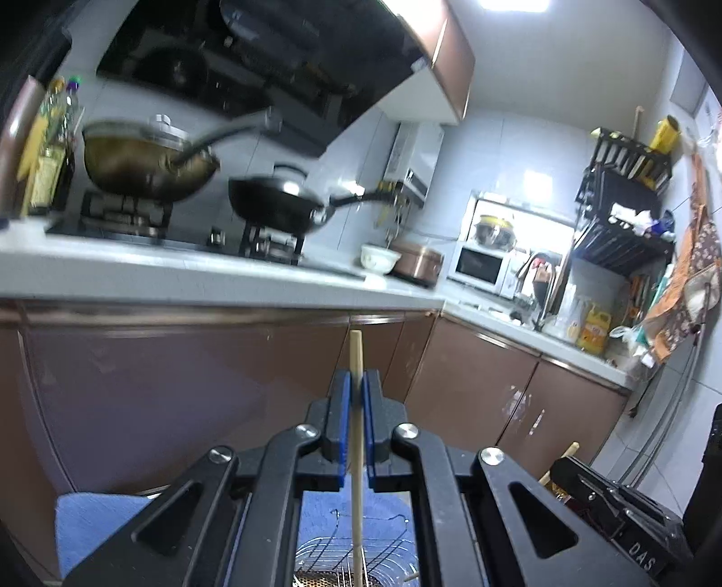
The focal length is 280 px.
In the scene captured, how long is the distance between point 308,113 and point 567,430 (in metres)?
1.494

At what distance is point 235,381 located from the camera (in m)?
0.386

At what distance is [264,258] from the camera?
51.7 cm

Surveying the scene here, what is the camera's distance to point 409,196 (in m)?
1.458

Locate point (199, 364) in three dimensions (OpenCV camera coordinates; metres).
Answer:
(-0.214, 0.082, 0.325)

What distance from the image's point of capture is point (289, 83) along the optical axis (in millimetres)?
616

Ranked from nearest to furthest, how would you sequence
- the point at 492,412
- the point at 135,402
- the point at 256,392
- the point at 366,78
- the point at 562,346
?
the point at 135,402 < the point at 256,392 < the point at 366,78 < the point at 562,346 < the point at 492,412

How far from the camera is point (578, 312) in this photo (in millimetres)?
1149

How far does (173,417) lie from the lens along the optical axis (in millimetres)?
304

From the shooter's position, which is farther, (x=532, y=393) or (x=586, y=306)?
(x=586, y=306)

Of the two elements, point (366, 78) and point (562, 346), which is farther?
point (562, 346)

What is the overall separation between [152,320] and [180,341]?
5.0 cm

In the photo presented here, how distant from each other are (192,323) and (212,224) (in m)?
0.638

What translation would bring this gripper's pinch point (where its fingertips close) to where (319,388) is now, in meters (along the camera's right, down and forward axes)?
(-0.083, 0.149, 0.452)

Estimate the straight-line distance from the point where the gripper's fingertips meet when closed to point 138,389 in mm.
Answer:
306

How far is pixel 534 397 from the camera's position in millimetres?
848

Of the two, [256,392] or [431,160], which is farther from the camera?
[431,160]

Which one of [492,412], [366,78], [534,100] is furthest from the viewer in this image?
[534,100]

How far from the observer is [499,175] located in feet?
4.747

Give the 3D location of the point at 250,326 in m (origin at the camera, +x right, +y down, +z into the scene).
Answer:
(-0.155, 0.033, 0.381)

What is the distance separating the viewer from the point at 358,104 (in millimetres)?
790

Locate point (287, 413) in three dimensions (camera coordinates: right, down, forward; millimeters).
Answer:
(-142, 223, 519)

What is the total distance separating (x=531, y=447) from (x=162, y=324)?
3.962 ft

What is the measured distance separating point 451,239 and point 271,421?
4.877 feet

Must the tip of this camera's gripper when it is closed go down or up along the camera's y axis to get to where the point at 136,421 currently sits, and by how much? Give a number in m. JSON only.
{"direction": "down", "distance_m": 0.121}

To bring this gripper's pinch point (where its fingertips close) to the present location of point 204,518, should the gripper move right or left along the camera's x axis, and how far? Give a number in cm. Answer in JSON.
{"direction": "left", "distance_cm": 3.5}

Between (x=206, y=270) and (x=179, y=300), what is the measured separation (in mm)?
48
